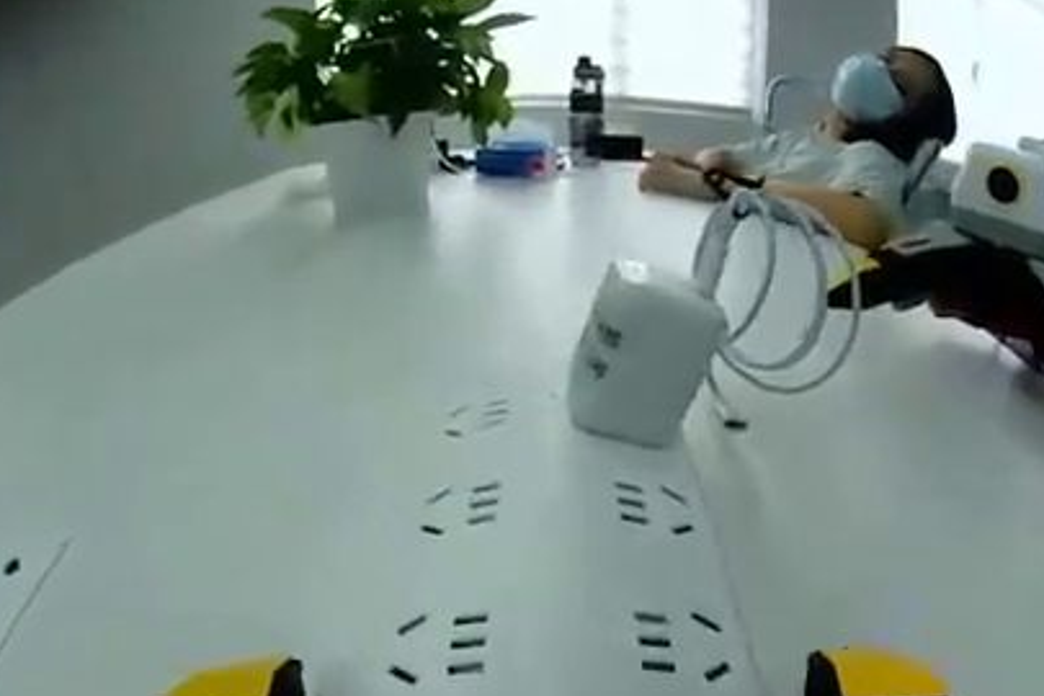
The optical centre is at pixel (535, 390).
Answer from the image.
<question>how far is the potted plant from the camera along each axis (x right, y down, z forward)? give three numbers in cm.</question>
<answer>[-16.1, -39.6, 49.6]</answer>
